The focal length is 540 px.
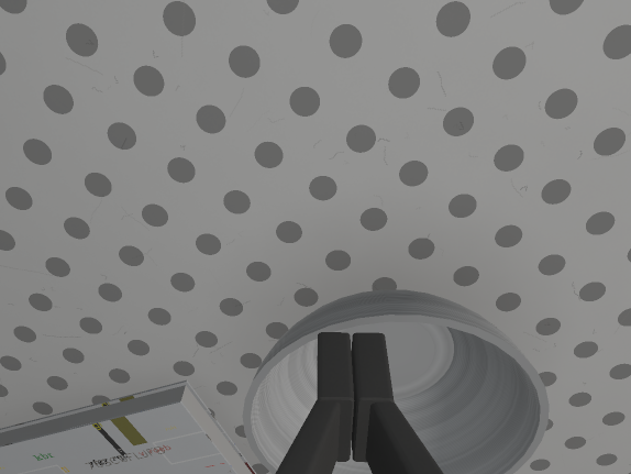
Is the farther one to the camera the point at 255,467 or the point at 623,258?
the point at 255,467

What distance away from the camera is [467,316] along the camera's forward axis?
17.7 centimetres

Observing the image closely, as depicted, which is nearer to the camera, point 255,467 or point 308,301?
point 308,301

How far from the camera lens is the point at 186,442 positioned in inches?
10.06

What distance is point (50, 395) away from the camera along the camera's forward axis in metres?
0.260

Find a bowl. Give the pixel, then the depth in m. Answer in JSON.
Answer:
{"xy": [430, 384], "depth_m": 0.241}

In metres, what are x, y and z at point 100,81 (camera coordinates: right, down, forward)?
(-0.070, -0.051, 0.175)

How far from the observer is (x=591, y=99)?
0.570ft

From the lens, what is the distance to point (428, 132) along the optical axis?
18.1 centimetres

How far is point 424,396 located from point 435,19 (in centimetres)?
16.0

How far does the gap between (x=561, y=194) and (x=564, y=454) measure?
6.05 inches

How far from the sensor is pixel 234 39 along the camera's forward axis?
166 millimetres

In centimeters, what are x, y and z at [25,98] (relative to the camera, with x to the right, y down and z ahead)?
(-9.7, -4.6, 17.8)

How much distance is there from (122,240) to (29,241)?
38 mm

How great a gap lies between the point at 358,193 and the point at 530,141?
0.197 feet

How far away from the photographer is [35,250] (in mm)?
212

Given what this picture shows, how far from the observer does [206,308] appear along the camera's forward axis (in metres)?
0.226
